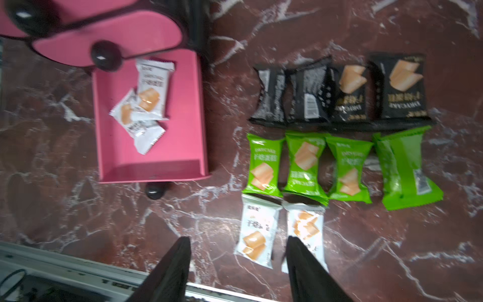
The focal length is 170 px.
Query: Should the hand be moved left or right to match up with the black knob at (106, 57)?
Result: left
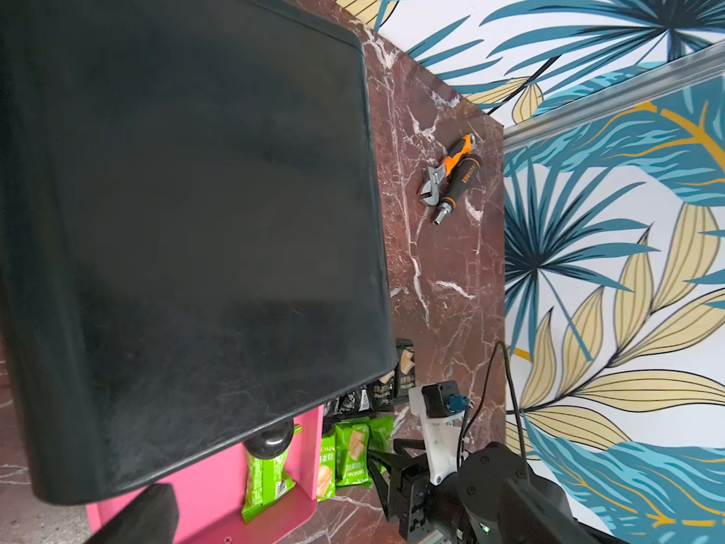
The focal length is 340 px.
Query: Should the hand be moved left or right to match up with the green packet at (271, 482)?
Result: left
